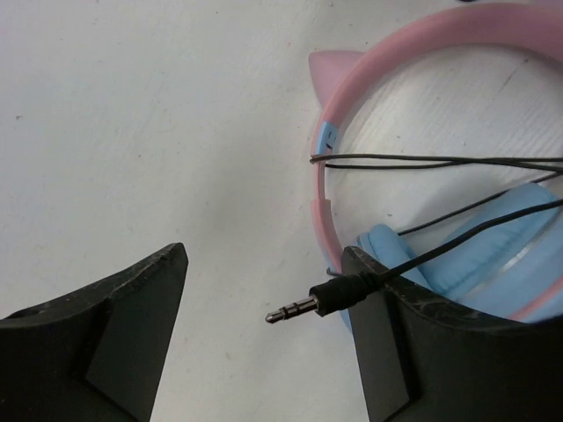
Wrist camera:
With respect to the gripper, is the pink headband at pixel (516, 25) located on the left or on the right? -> Right
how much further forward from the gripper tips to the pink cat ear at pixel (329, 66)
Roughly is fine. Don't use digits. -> Six inches
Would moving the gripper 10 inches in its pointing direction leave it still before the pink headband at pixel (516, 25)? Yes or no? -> No
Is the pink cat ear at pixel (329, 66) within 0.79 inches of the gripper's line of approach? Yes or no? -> No
